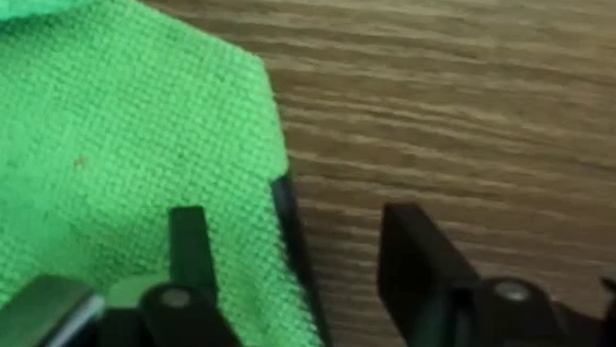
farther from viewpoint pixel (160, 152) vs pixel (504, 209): pixel (504, 209)
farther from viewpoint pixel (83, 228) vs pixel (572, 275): pixel (572, 275)
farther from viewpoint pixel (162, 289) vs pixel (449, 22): pixel (449, 22)
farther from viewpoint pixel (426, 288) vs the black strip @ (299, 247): black strip @ (299, 247)
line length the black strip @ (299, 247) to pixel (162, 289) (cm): 5.9
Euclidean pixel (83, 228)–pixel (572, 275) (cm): 11.9
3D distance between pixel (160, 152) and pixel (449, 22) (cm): 7.2
